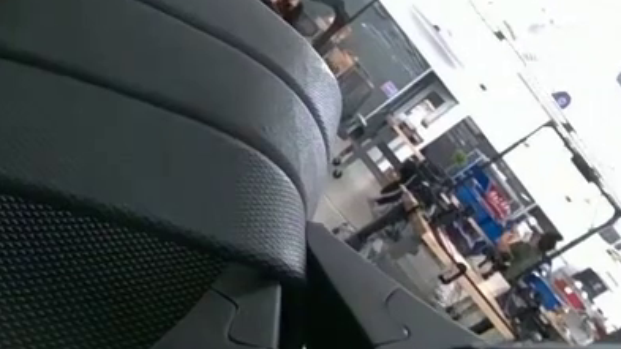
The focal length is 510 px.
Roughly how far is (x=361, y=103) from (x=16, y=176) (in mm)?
4046

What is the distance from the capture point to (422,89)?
4.033m

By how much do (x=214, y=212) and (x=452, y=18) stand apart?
413.3cm

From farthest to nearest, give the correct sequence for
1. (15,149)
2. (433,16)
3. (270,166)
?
(433,16)
(270,166)
(15,149)

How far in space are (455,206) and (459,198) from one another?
0.493ft

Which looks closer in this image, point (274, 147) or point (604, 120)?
point (274, 147)

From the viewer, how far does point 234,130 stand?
97 mm

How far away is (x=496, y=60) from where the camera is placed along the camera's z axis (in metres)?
3.972

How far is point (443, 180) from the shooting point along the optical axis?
4010mm

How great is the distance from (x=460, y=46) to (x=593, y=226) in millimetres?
1686

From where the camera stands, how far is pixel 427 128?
409.7 centimetres

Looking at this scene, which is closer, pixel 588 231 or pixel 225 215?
pixel 225 215

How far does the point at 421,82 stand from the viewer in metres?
4.024

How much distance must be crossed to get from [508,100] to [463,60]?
0.448 m

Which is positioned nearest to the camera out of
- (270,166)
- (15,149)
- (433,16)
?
(15,149)

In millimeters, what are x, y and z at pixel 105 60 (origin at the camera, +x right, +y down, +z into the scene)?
(-39, -21, 92)

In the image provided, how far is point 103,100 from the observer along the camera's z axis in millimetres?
87

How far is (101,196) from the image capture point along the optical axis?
7.7 centimetres

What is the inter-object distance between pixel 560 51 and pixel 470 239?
4.931 ft

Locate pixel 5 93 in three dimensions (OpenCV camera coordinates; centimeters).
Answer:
(-5.1, -1.4, 8.0)

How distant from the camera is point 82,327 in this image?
0.301 feet

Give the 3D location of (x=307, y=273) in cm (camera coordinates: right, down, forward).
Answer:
(-0.1, 1.7, 8.8)

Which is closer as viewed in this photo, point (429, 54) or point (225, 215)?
point (225, 215)
